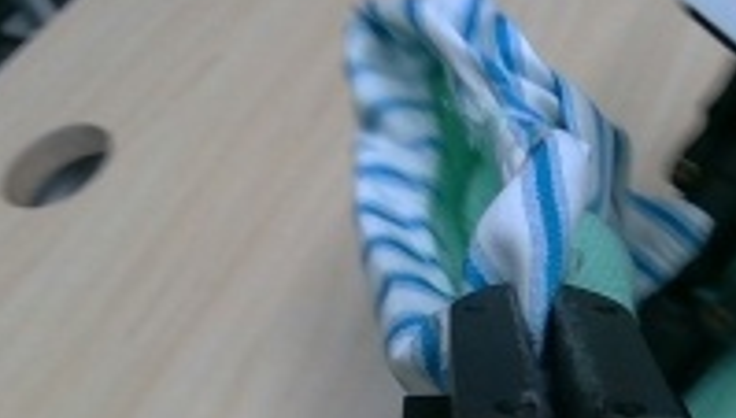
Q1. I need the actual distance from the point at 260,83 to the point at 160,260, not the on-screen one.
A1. 0.097 metres

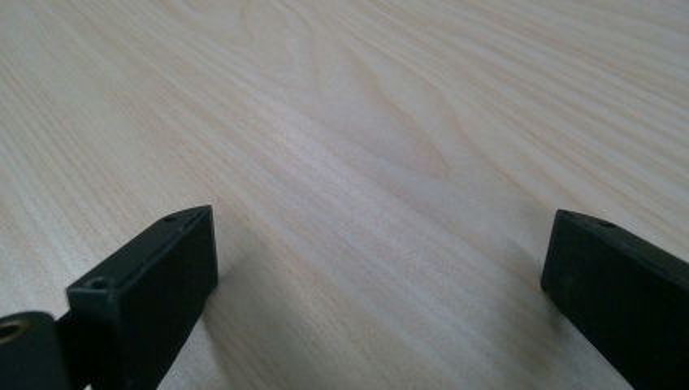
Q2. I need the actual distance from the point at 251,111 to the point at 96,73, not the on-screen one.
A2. 0.065 metres

